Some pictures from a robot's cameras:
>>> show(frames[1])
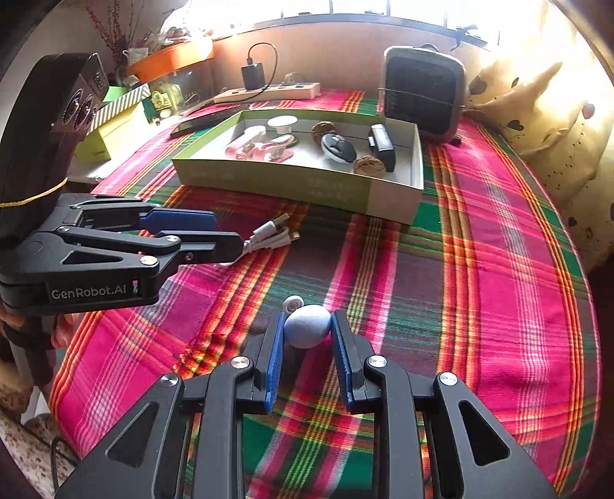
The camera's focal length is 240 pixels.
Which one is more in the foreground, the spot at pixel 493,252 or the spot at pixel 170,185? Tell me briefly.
The closer one is the spot at pixel 493,252.

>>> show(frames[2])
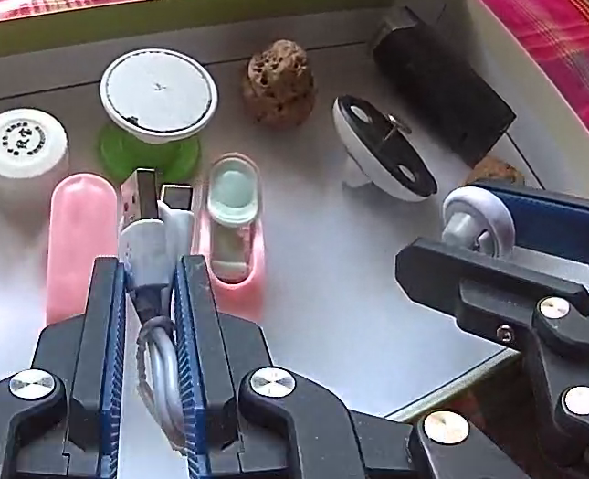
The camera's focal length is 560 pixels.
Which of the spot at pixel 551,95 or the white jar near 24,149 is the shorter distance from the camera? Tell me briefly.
Should be the white jar near 24,149.

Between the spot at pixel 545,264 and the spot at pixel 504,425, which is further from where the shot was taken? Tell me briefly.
The spot at pixel 545,264.

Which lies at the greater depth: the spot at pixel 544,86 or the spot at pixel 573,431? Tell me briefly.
The spot at pixel 544,86 is the farther one.

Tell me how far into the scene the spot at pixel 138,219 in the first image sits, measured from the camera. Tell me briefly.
About 131mm.

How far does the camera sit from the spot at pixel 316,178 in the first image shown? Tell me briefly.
The spot at pixel 316,178 in the first image shown sits about 170mm away.

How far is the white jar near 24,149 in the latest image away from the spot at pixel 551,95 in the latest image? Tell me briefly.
My estimate is 197mm.

